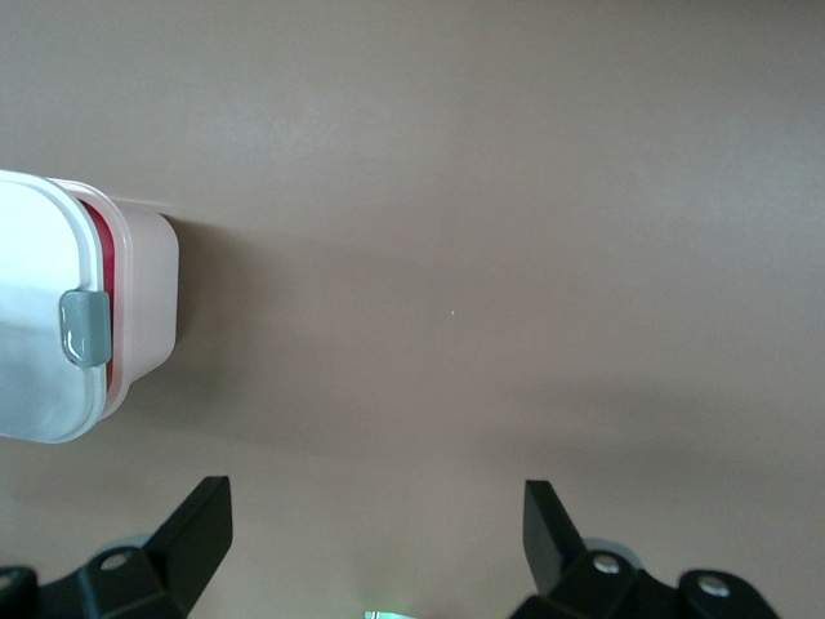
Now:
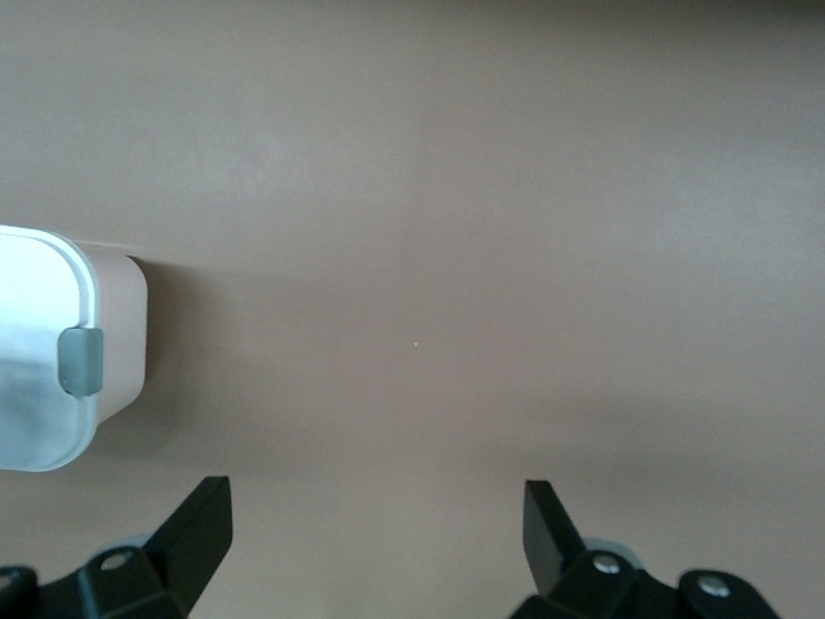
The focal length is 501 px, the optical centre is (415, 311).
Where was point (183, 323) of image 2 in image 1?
[216, 285]
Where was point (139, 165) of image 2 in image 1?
[172, 120]
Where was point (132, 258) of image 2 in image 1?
[164, 216]
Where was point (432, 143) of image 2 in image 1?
[479, 99]
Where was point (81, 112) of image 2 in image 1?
[112, 63]
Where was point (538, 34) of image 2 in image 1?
out of view
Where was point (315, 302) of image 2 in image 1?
[351, 266]
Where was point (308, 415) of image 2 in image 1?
[342, 383]
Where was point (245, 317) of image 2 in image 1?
[279, 281]
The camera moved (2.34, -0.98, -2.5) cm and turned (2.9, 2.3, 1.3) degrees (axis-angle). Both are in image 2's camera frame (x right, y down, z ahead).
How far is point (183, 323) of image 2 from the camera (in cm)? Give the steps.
Same point in image 1: (216, 285)
Lens distortion: small
With the camera's turn undone = (216, 285) rotated by (-2.9, -2.3, -1.3) degrees = (192, 315)
Shift in x = 192 − 183 = 9 px, too small to triangulate
Depth by eye ≈ 61.8 cm
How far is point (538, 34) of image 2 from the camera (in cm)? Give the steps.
Same point in image 1: out of view, so can't triangulate
Depth by eye ≈ 56.5 cm
